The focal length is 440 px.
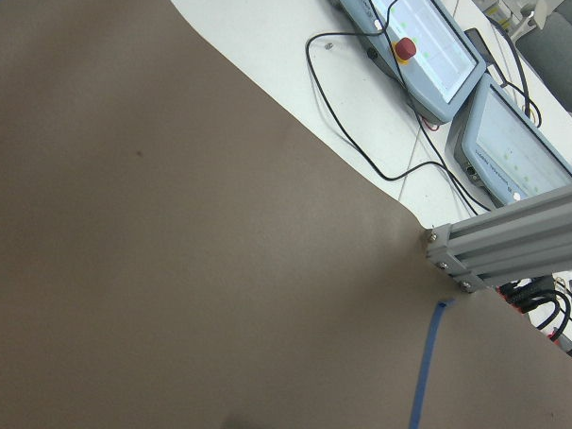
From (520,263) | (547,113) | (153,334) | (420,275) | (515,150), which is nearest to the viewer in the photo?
(153,334)

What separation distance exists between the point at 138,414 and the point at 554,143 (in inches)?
37.89

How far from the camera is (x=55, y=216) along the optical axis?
0.243 meters

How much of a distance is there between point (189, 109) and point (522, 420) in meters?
0.412

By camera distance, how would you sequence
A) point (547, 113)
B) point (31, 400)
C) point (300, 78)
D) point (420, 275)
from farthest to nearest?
point (547, 113)
point (300, 78)
point (420, 275)
point (31, 400)

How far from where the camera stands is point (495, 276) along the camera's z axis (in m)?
0.392

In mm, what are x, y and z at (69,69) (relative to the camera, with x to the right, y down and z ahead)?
(-136, -91, 274)

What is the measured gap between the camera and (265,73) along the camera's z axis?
1.687 feet

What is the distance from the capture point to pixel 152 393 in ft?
0.794

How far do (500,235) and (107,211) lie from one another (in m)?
0.289

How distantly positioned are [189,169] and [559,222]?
265 millimetres

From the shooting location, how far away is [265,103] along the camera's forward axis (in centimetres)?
35.7

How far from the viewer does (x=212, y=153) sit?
315 mm

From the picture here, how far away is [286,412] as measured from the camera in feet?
0.930

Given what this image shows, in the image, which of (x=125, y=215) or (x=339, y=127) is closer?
(x=125, y=215)

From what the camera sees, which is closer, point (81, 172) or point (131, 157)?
point (81, 172)

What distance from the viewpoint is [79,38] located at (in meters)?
0.284

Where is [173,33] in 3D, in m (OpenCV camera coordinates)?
(-0.084, -0.135, 0.327)

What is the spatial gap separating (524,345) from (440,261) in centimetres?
15.1

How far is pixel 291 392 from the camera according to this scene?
290mm

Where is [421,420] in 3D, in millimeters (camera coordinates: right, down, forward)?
(106, 162, 344)

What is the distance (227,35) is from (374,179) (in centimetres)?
24.8

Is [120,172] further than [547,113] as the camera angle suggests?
No
